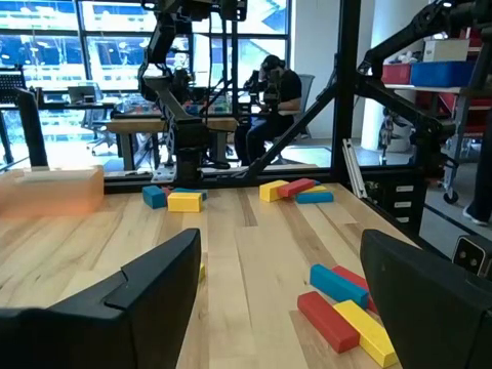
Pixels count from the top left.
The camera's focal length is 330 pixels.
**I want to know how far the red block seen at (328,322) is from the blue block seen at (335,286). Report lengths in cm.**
Somewhere around 6.0 cm.

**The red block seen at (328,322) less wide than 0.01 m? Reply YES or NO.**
NO

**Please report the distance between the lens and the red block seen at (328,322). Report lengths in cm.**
About 32.5 cm from the camera.

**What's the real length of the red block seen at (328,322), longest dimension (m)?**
Roughly 0.075 m at its longest.

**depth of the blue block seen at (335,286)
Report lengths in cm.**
It's 37.7 cm away.

